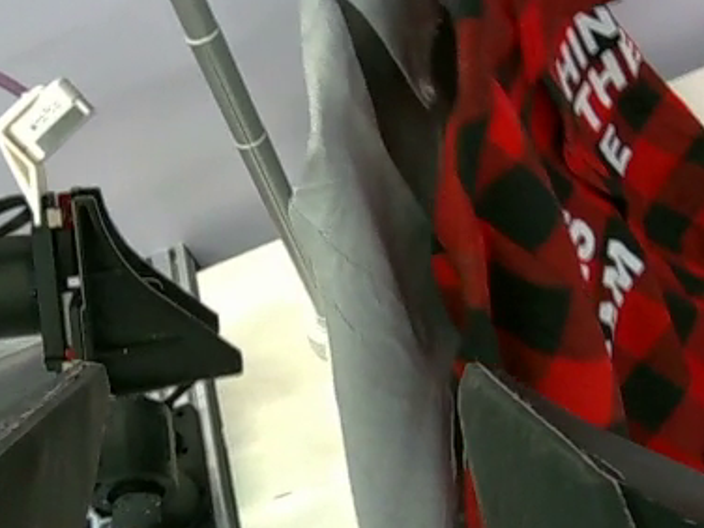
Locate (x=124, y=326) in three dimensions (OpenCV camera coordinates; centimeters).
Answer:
(-11.5, 3.2, 36.1)

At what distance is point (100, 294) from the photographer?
0.355 metres

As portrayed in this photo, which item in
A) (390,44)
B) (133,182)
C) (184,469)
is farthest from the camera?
(133,182)

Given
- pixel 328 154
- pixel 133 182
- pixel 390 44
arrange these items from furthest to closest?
pixel 133 182
pixel 390 44
pixel 328 154

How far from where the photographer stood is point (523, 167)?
0.298 meters

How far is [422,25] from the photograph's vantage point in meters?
0.344

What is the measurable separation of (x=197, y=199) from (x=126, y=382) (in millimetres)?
443

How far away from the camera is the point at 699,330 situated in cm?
56.3

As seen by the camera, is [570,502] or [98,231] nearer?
[570,502]

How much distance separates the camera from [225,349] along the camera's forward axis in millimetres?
383

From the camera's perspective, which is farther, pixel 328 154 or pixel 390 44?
pixel 390 44

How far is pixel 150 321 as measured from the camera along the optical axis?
0.365m

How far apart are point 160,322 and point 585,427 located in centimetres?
29.1

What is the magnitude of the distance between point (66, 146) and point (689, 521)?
71.2 cm

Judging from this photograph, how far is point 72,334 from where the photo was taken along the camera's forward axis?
13.89 inches

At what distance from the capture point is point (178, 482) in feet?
1.754

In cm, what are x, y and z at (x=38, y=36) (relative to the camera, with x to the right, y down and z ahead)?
(-26.8, -19.5, 60.8)

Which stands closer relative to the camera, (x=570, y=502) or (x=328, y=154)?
(x=570, y=502)

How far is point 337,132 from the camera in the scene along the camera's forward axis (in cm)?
28.1

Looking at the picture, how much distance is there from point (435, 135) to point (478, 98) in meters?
0.076

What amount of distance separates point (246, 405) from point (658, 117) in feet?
1.411

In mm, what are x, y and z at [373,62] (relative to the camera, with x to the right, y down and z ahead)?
(9, -90, 333)
